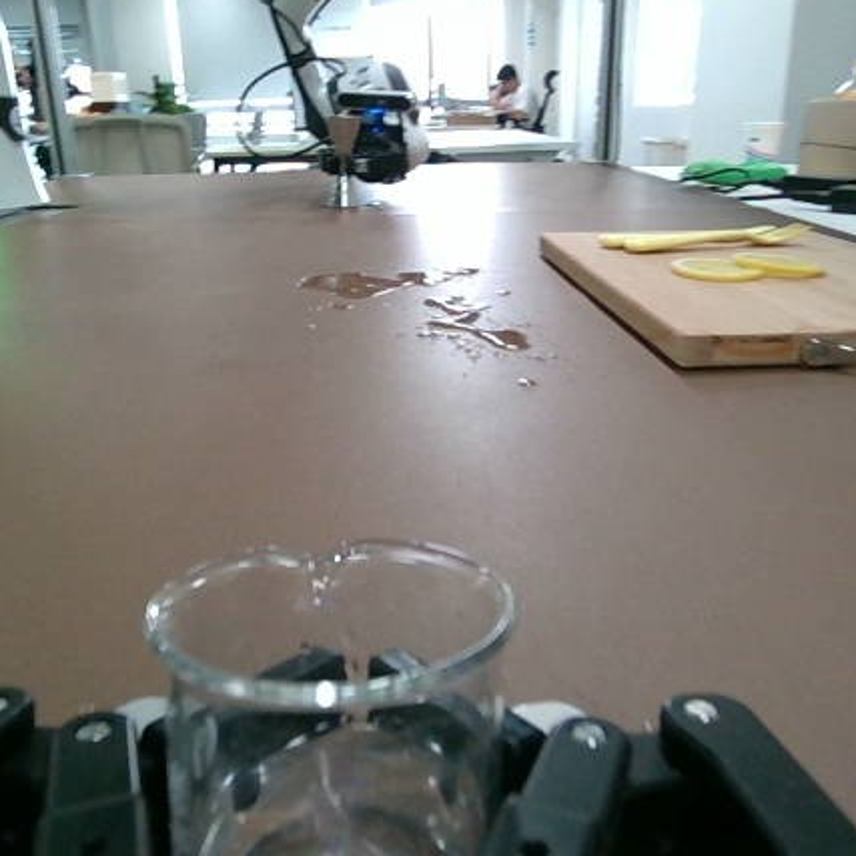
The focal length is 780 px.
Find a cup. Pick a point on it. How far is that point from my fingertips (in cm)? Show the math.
Where the fingertips would meet: pixel (369, 660), depth ≈ 16.4 cm
Cup: pixel (337, 714), depth ≈ 10.3 cm
Forward = object depth − fingertip depth = 10.3 − 16.4 = -6.1 cm
Right of the fingertips ≈ 0.0 cm
Down from the fingertips ≈ -1.5 cm
Straight-line distance = √(forward² + right² + down²) = √((-6.1)² + 0.0² + (-1.5)²) = 6.3 cm
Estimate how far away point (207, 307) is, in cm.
52.2
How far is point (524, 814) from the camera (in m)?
0.10
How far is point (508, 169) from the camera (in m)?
1.53
